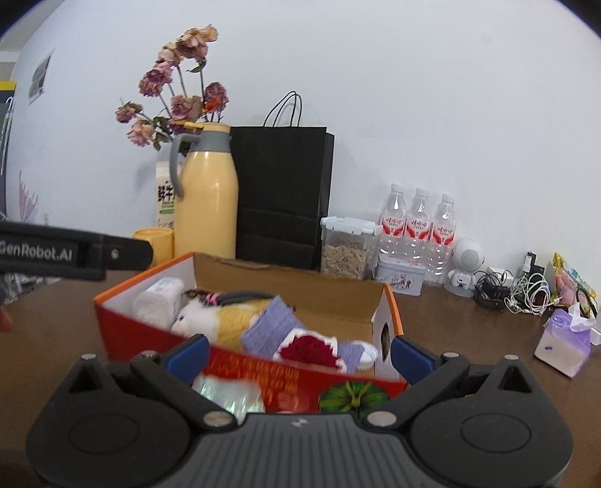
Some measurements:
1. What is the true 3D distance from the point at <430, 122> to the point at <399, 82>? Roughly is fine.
~0.13 m
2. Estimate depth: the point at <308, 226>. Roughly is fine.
~0.61 m
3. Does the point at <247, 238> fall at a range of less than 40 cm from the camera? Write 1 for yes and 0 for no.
0
